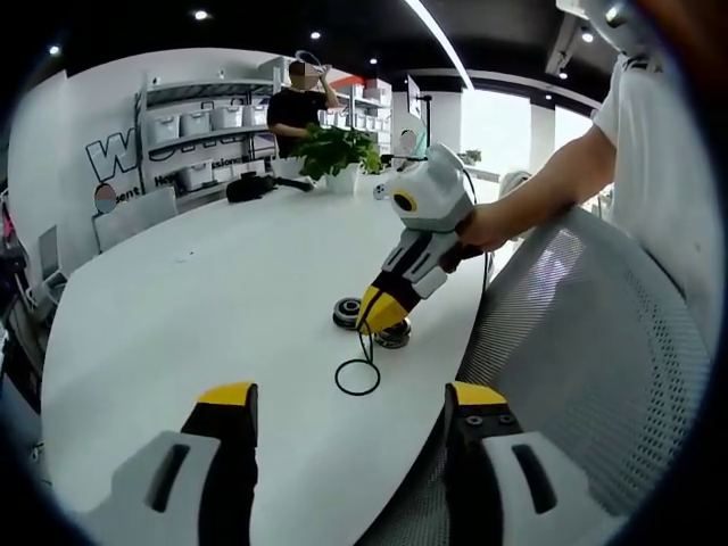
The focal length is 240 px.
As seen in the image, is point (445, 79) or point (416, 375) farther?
point (445, 79)

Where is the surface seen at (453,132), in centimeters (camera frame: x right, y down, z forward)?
(217.7, -337.0, 455.5)

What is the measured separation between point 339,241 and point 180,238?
0.510 meters

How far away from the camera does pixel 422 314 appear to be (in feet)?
0.999

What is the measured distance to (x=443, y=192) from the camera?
0.201 metres

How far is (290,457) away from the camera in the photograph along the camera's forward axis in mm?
148

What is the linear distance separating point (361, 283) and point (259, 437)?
258mm

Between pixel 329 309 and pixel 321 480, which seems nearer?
pixel 321 480

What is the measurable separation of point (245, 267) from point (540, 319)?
1.522 ft

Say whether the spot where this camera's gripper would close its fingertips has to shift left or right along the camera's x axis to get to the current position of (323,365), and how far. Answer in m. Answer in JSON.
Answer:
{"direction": "left", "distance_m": 0.041}

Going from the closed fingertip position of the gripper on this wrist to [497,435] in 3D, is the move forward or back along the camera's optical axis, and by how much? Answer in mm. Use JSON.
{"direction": "back", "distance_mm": 57}

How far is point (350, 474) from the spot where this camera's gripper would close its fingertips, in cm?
9.7

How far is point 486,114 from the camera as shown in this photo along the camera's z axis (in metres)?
3.946

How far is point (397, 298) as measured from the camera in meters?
0.222

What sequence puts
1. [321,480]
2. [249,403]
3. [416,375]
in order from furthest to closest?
[416,375] → [321,480] → [249,403]

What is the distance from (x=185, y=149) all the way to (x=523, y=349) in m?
2.983

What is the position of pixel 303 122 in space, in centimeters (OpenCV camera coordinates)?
(-41.7, -114.4, 147.4)

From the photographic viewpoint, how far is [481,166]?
177.05 inches

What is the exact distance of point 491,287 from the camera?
0.346 meters

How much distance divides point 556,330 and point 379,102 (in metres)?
4.841

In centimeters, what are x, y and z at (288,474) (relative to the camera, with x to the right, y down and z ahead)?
(-5.6, 15.4, 13.4)

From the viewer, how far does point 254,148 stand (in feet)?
8.191

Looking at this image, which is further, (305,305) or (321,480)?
(305,305)

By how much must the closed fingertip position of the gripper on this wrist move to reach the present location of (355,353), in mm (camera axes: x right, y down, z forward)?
(-8, 23, 136)

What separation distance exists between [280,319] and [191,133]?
2246mm

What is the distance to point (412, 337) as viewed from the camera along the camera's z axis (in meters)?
0.270

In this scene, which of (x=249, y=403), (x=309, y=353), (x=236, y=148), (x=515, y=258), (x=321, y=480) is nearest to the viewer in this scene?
(x=249, y=403)
